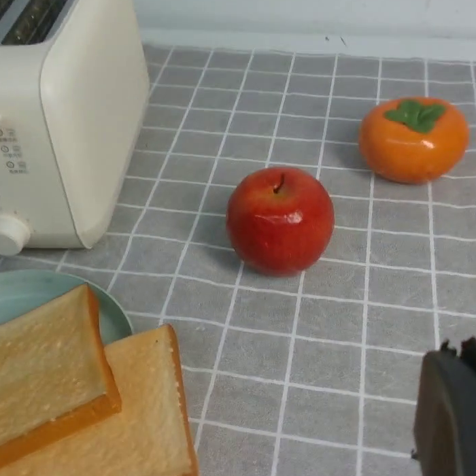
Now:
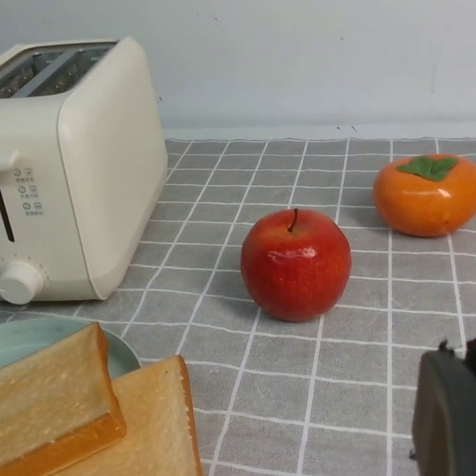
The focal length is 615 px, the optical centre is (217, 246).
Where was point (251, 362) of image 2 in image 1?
[235, 318]
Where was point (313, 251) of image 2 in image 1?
[298, 218]
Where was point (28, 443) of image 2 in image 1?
[32, 421]
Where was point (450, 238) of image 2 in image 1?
[430, 185]
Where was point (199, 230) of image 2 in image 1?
[183, 164]
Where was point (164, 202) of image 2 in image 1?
[147, 128]
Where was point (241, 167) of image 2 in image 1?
[224, 86]
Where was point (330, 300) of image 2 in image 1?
[311, 261]
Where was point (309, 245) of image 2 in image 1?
[294, 211]
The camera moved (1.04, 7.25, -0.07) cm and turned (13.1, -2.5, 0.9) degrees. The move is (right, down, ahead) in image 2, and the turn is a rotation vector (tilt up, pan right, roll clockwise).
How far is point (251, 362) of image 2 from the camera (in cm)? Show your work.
Same point in image 1: (235, 318)
Lens distortion: small
With the camera's turn undone = (235, 318) rotated by (-13.1, 2.5, -0.9) degrees = (266, 467)
Parallax in y = 467 − 362 = 105 px
Pixels from centre = 467 − 246 = 221 px
Depth = (focal length × move down − pixels from centre × move ahead) / parallax = (615 × 7.25 − 221 × (-0.07)) / 105 = (4458.75 − (-15.47)) / 105 = 4474.22 / 105 = 42.6 cm
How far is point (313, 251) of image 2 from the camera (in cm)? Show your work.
Same point in image 1: (298, 218)
Lens distortion: small
With the camera's turn undone = (298, 218) rotated by (-13.1, 2.5, -0.9) degrees = (328, 359)
Parallax in y = 359 − 251 = 108 px
Pixels from centre = 359 − 246 = 113 px
Depth = (focal length × move down − pixels from centre × move ahead) / parallax = (615 × 7.25 − 113 × (-0.07)) / 108 = (4458.75 − (-7.91)) / 108 = 4466.66 / 108 = 41.4 cm
